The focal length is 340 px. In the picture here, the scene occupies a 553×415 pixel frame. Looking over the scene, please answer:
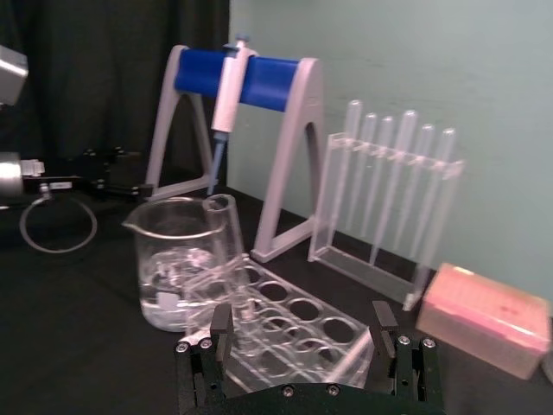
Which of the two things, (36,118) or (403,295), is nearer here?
(403,295)

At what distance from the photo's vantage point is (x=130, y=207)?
61.1 centimetres

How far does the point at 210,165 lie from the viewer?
2.421 ft

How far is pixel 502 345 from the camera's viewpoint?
34.3 cm

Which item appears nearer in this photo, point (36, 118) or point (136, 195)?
point (136, 195)

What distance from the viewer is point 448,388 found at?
32.6cm

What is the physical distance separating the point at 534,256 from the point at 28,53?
1133mm

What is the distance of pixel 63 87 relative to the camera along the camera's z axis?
2.555 feet

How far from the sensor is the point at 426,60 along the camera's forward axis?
709 millimetres

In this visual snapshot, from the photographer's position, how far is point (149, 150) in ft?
3.228

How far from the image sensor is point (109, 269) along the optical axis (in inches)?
17.50

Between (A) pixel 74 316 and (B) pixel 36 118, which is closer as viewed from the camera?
(A) pixel 74 316

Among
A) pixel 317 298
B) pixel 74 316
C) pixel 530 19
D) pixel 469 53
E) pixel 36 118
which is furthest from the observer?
pixel 36 118

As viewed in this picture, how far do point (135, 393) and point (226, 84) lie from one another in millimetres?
387

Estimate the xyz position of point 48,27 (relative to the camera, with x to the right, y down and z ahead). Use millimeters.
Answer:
(-484, -386, 720)

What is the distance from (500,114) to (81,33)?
0.908 meters

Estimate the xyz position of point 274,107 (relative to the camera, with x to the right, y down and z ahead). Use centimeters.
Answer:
(-0.2, -14.0, 47.2)

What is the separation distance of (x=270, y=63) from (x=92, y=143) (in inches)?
24.33

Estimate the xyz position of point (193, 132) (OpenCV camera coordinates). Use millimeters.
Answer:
(-250, -228, 1027)

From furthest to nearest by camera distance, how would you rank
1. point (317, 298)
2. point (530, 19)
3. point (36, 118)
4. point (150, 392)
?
1. point (36, 118)
2. point (530, 19)
3. point (317, 298)
4. point (150, 392)

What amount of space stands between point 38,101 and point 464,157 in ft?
3.076

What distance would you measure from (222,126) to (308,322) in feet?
0.969

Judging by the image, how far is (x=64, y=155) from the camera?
0.841 m
